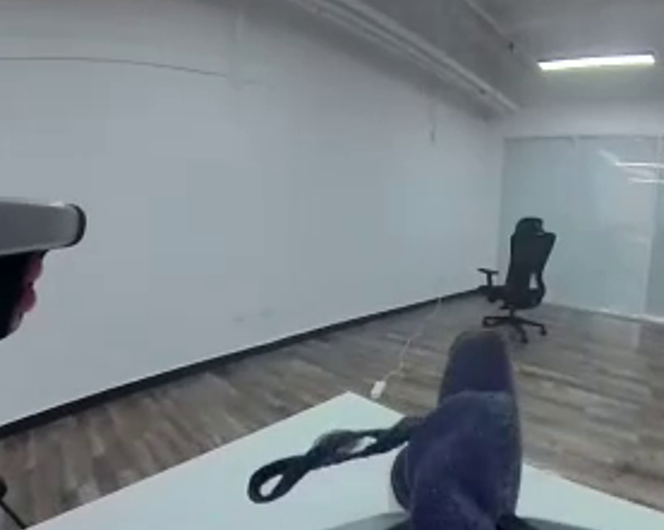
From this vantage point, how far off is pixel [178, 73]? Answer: ~248.0 cm
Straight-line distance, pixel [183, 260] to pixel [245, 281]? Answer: ~48.2 cm
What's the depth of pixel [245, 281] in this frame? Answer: ~288.4 cm
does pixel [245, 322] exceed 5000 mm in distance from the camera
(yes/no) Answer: no
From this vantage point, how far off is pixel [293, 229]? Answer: ~307.6 cm
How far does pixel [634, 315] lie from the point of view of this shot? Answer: ~310.7 cm
